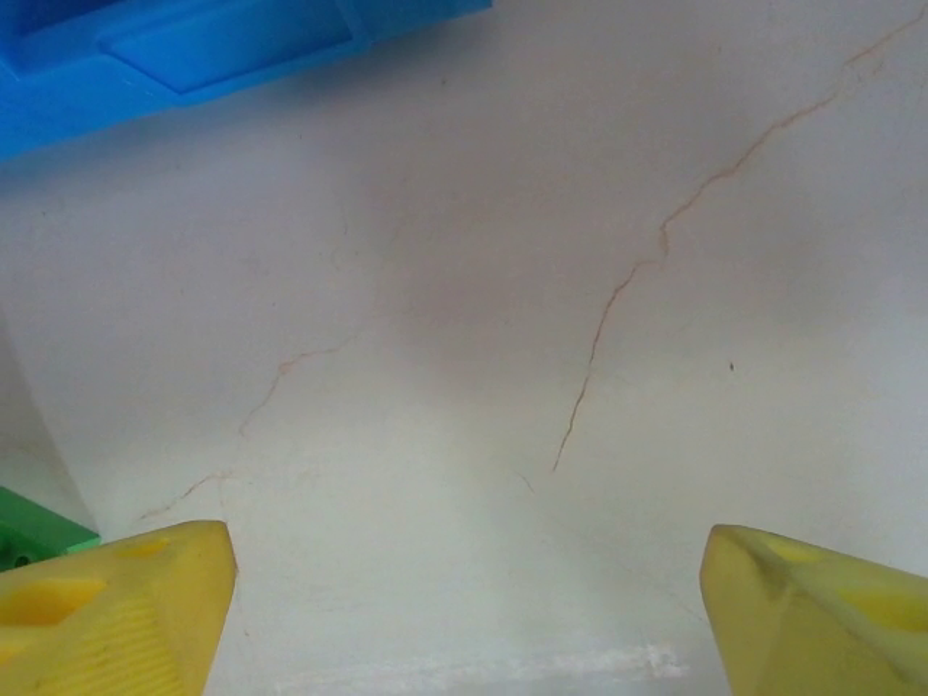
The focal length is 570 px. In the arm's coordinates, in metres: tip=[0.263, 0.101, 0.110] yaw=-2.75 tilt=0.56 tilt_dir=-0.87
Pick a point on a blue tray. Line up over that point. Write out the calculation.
Blue tray: at (84, 64)
Going straight down, the gripper lands at: (523, 469)
Gap right in the image ≈ -0.121 m
Gap up in the image ≈ 0.120 m
Image right, in the arm's axes = (cos(yaw), sin(yaw)) = (cos(-2.75), sin(-2.75)) = (-0.924, -0.382)
Image up, in the arm's axes = (-sin(yaw), cos(yaw)) = (0.382, -0.924)
Move = gap right * image right + gap up * image up = -0.121 * (-0.924, -0.382) + 0.120 * (0.382, -0.924) = (0.158, -0.065) m
Target = tip + move = (0.263, 0.101) + (0.158, -0.065) = (0.421, 0.036) m
Distance to move = sqrt(0.158^2 + (-0.065)^2) = 0.171 m
Lined up before moving (within 0.02 m)? 0.171 >= 0.02, so no
